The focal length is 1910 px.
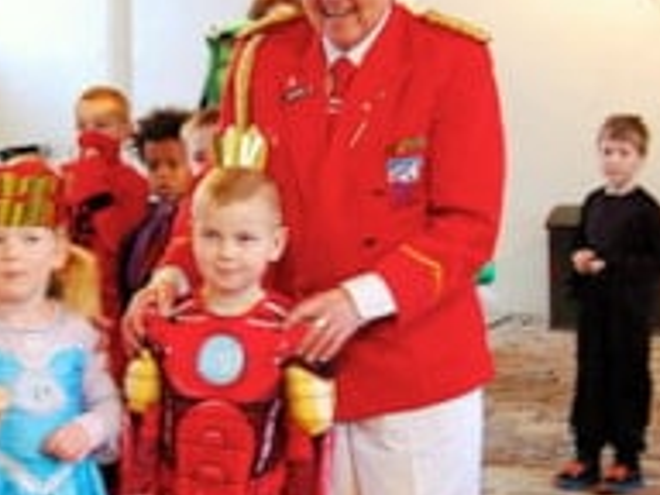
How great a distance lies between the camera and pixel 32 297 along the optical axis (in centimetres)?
319

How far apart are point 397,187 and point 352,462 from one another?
0.49 m

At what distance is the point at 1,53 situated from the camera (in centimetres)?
1275

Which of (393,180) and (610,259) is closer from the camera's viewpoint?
(393,180)

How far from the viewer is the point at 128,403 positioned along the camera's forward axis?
3203 mm

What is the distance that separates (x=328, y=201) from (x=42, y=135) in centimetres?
953

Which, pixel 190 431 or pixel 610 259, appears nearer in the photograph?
pixel 190 431

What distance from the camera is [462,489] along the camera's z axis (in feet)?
10.9

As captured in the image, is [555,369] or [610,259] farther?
[555,369]

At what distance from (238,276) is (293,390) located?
0.21 meters

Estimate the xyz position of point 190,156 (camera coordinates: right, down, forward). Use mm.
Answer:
(-377, -246, 5195)

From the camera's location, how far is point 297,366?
3139 mm

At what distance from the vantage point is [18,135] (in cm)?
1280

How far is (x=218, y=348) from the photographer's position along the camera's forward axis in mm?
3137

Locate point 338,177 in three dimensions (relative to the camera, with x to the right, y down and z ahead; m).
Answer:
(0.01, -0.12, 3.27)

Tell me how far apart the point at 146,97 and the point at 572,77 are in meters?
2.86

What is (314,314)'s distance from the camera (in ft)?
10.2

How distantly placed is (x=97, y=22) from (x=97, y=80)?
39cm

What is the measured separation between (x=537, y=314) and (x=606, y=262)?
17.6 ft

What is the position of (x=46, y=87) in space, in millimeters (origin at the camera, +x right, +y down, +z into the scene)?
(-1866, -1049, 12645)

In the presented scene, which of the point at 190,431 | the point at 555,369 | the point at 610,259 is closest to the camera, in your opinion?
the point at 190,431

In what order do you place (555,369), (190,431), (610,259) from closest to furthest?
1. (190,431)
2. (610,259)
3. (555,369)

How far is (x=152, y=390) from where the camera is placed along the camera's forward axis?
10.4 ft
